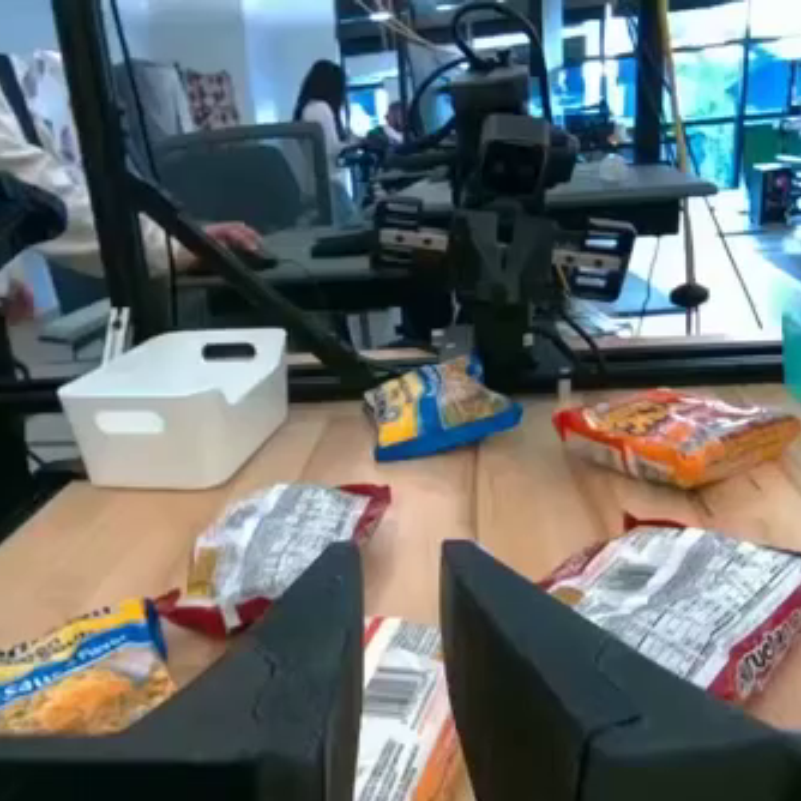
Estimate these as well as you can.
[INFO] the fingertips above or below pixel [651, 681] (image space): Above
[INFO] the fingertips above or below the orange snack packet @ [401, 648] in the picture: Above
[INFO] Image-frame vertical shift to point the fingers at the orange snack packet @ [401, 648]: Down
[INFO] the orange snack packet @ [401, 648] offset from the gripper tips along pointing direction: 188 mm
